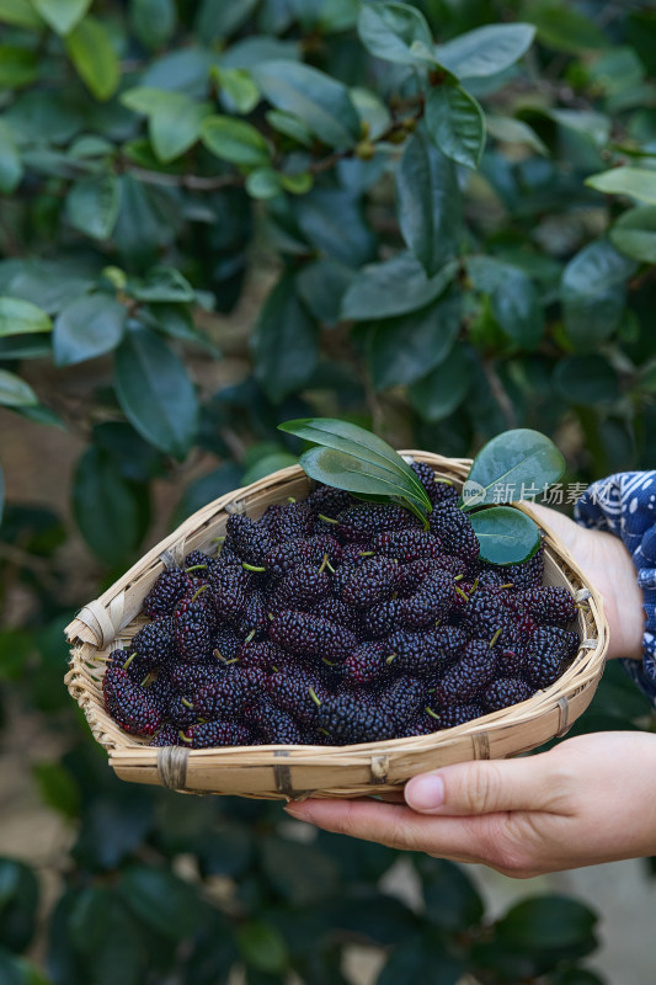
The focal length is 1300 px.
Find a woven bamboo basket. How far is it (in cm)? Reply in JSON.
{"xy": [316, 761], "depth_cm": 49.3}
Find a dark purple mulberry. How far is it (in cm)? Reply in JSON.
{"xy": [312, 635], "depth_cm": 54.2}
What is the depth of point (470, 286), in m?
0.723
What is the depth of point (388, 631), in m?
0.554
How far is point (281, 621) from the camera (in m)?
0.547
